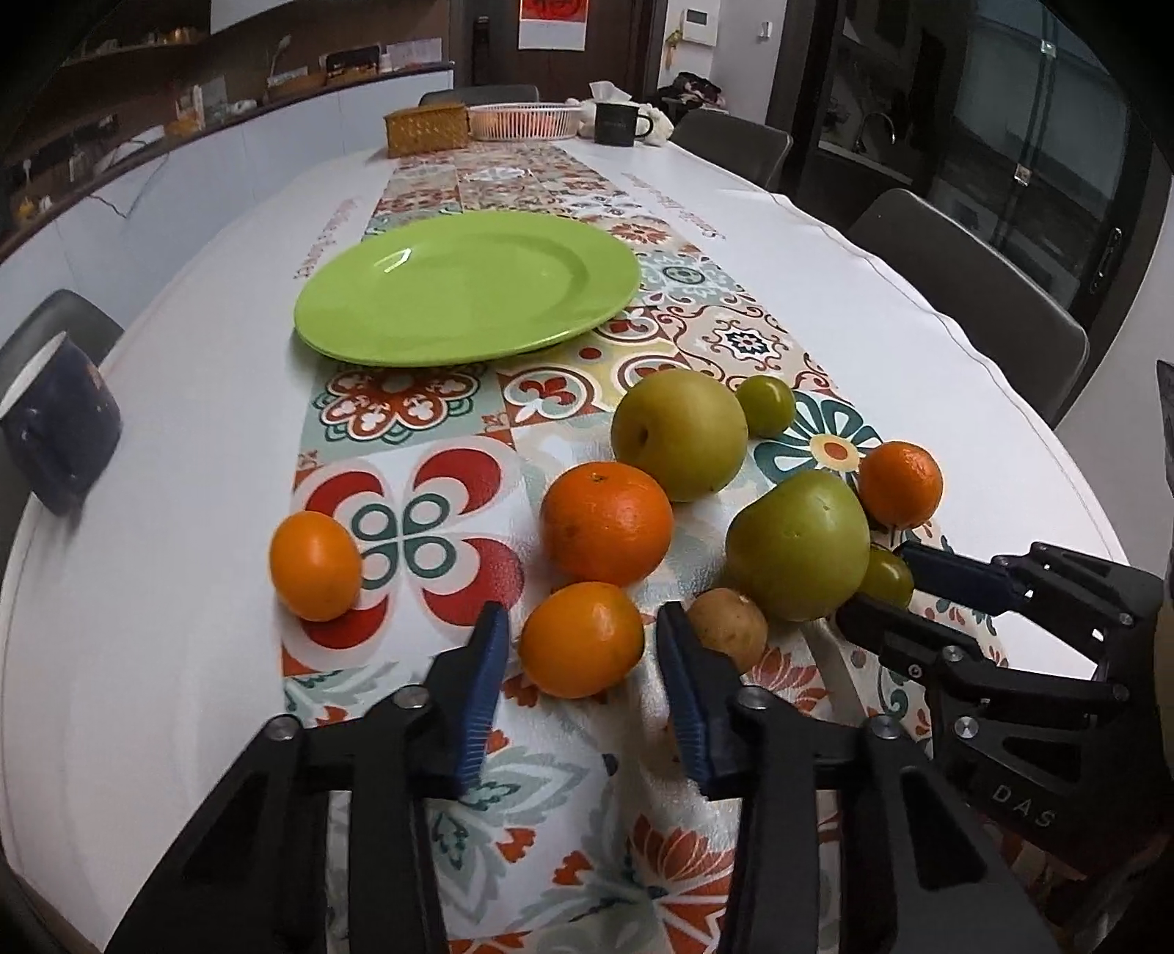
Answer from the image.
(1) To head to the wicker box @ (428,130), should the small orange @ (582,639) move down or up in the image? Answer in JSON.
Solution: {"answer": "up"}
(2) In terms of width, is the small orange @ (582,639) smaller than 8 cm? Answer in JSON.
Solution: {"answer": true}
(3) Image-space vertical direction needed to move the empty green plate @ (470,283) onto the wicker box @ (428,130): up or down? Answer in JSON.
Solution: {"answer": "up"}
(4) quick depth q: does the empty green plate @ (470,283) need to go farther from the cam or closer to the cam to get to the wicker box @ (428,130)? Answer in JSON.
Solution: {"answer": "farther"}
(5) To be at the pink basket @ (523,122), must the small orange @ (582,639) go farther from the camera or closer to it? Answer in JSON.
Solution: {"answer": "farther"}
